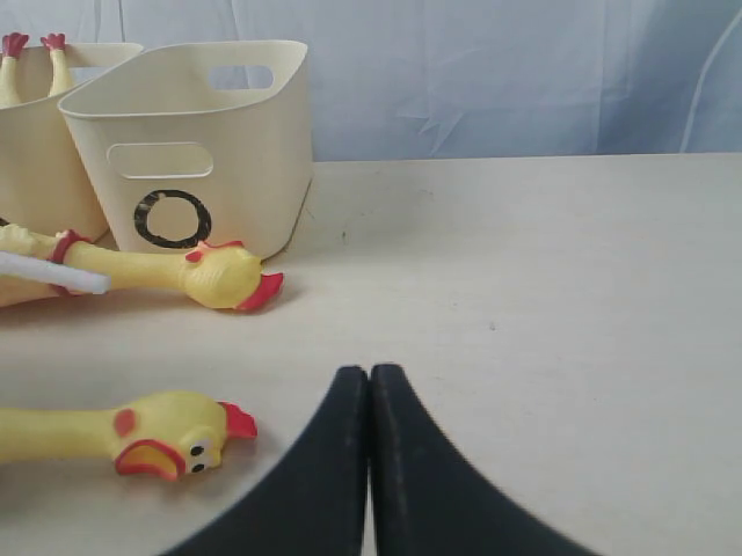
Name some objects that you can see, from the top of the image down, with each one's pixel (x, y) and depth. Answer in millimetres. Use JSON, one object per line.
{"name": "beige plastic bin", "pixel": [173, 160], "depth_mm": 456}
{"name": "beige plastic bin", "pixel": [45, 187], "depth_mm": 497}
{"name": "black ring", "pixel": [143, 207], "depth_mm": 467}
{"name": "yellow rubber chicken", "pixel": [226, 276], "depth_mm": 436}
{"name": "yellow rubber chicken", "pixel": [171, 436], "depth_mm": 306}

